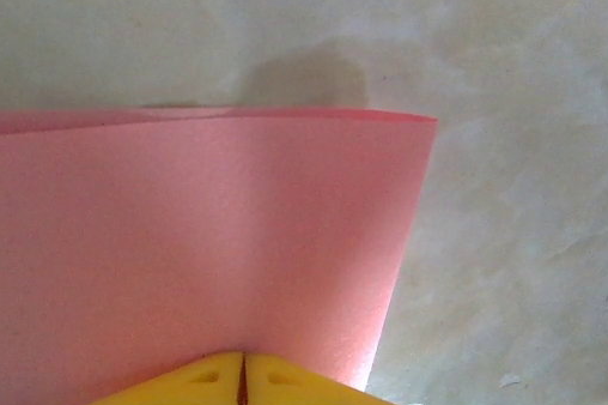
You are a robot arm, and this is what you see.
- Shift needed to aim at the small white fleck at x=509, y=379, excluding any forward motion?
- 86 mm to the right and 45 mm down.
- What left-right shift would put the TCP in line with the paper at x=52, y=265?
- Estimate: 27 mm to the left.
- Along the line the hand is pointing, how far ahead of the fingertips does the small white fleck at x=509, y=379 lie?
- 42 mm or so.
